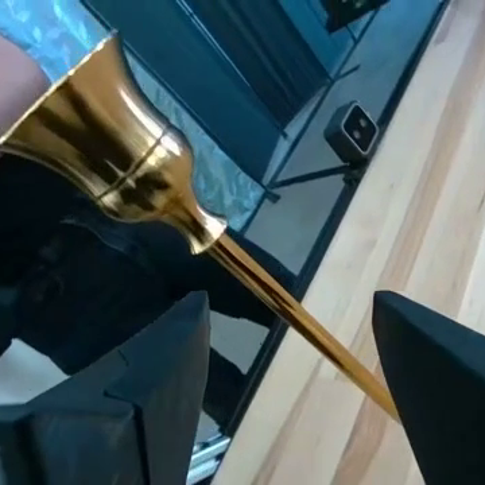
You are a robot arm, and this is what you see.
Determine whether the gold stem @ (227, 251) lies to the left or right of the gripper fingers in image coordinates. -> left
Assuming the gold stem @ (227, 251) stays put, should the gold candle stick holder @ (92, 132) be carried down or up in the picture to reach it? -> down
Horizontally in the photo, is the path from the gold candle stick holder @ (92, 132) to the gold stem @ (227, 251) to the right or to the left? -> right
